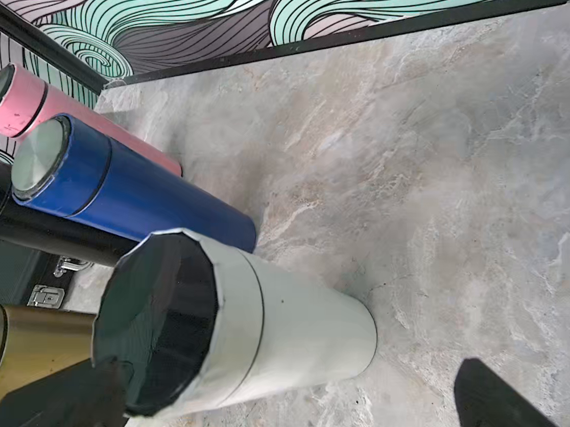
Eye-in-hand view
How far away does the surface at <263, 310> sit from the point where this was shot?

About 17.0 centimetres

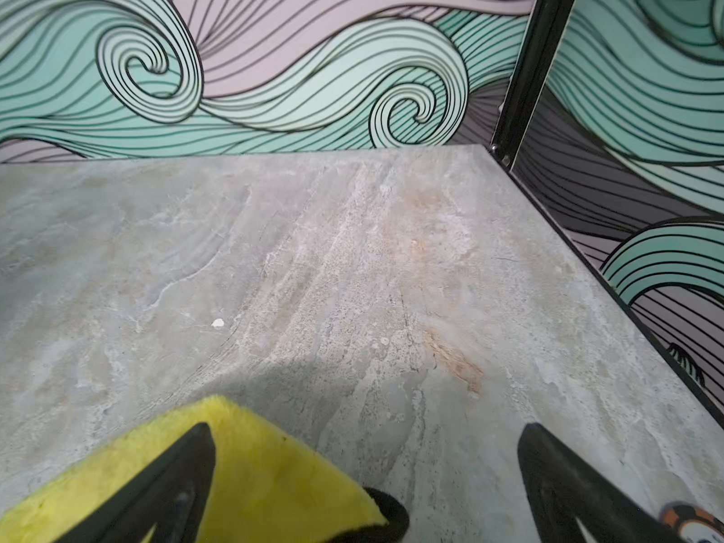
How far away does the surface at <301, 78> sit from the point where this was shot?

About 40.3 centimetres

